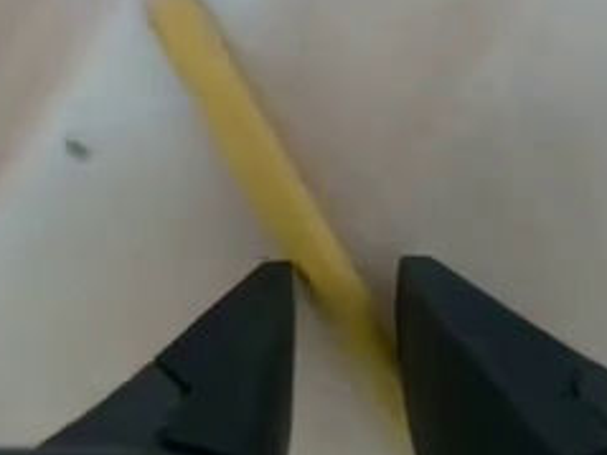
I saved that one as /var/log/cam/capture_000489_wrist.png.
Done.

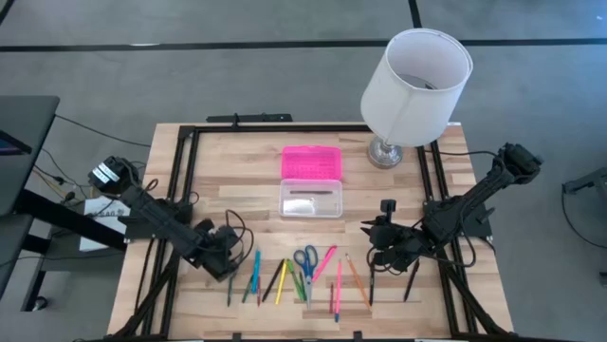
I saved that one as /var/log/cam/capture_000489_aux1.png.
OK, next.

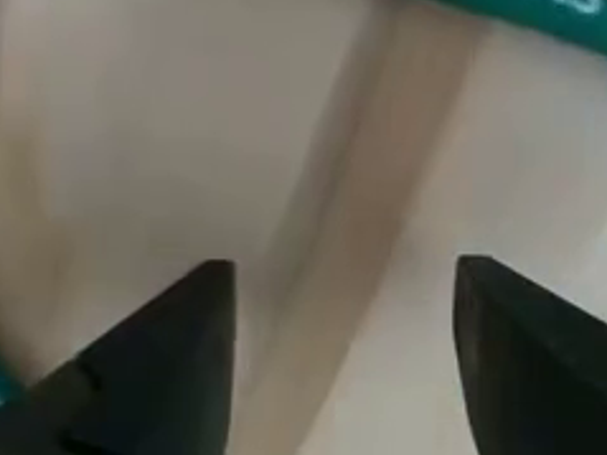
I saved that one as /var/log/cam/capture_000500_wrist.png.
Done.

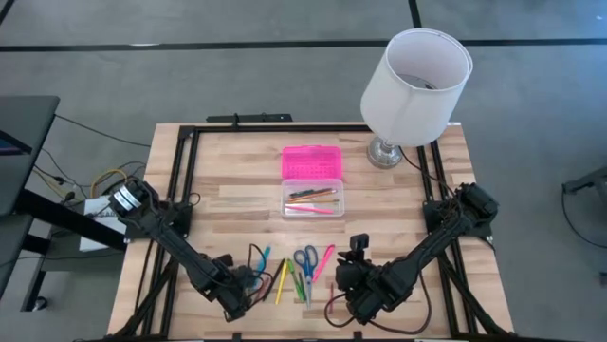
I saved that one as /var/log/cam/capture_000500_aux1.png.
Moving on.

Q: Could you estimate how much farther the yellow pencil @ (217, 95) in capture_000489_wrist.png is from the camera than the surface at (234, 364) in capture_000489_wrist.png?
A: 34 mm, approximately.
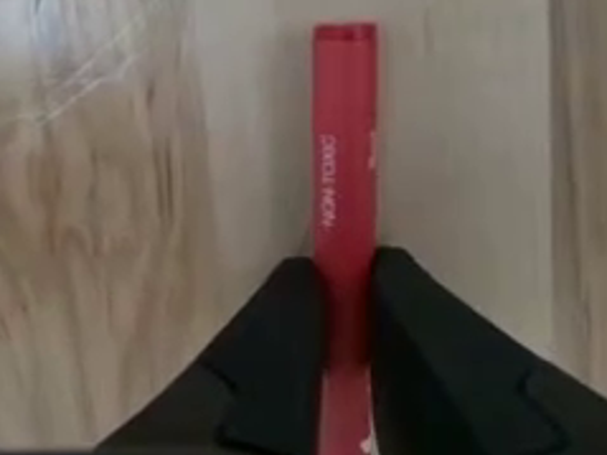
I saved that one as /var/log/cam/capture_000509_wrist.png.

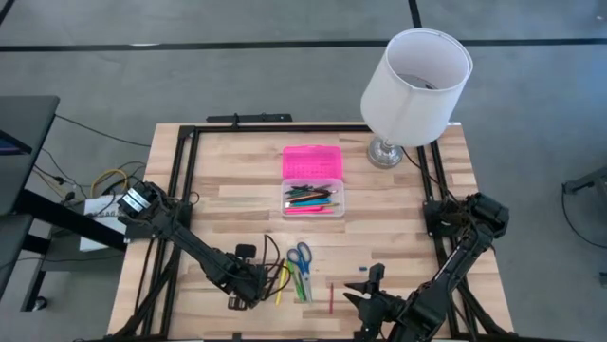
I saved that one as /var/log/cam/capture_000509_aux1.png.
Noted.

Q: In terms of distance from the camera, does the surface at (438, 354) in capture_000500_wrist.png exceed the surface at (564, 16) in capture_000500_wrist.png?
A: Yes
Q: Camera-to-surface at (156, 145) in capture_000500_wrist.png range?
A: I'd estimate 105 mm.
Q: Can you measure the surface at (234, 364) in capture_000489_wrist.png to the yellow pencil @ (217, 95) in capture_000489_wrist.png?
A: Best guess: 46 mm.
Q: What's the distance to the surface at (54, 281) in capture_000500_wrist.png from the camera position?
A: 110 mm.
